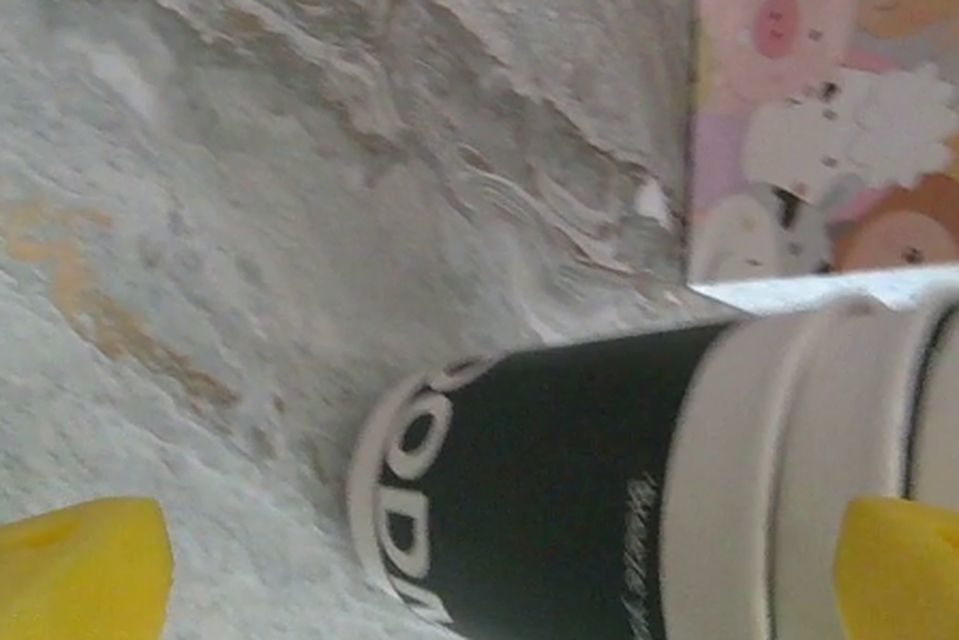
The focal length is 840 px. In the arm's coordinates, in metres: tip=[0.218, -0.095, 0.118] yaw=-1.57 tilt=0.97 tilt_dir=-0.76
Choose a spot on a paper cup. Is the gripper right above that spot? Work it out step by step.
Paper cup: pixel (561, 506)
Going straight down, the gripper lands at: (113, 476)
Gap right in the image ≈ 0.044 m
Gap up in the image ≈ -0.003 m
Image right, in the arm's axes = (cos(yaw), sin(yaw)) = (cos(-1.57), sin(-1.57)) = (0.001, -1.000)
Image up, in the arm's axes = (-sin(yaw), cos(yaw)) = (1.000, 0.001)
Move = gap right × image right + gap up × image up = 0.044 × (0.001, -1.000) + (-0.003) × (1.000, 0.001) = (-0.003, -0.044) m
Goal = tip + move = (0.218, -0.095) + (-0.003, -0.044) = (0.215, -0.139) m
Length of the move = √((-0.003)² + (-0.044)²) = 0.044 m
Lined up (within 0.02 m)? 0.044 ≥ 0.02, so no
